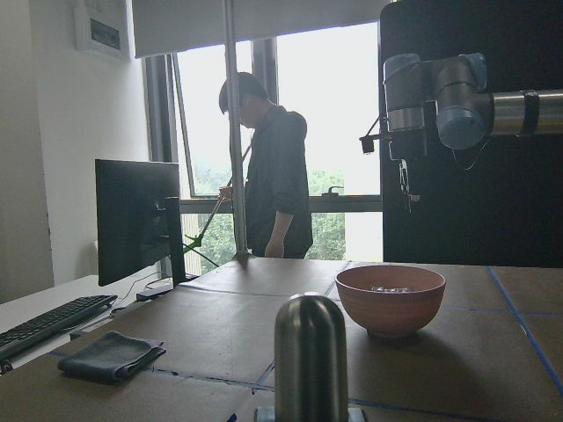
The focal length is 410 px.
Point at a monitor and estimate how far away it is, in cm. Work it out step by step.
Pixel: (137, 192)
Opposite edges: (138, 161), (141, 269)
Size in the image = sqrt((141 - 138)^2 + (269 - 161)^2) = 108 px
True size: about 31.6 cm
Distance from the camera = focal length * true size / size in the image = 410 * 31.6 / 108 = 120.0 cm
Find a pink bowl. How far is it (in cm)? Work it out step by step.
Pixel: (391, 299)
Opposite edges: (341, 301), (441, 301)
Size in the image = 441 - 341 = 100 px
True size: about 16.7 cm
Distance from the camera = focal length * true size / size in the image = 410 * 16.7 / 100 = 68.5 cm
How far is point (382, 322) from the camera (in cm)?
68.3
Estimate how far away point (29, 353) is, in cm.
96.0
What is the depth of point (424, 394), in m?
0.542
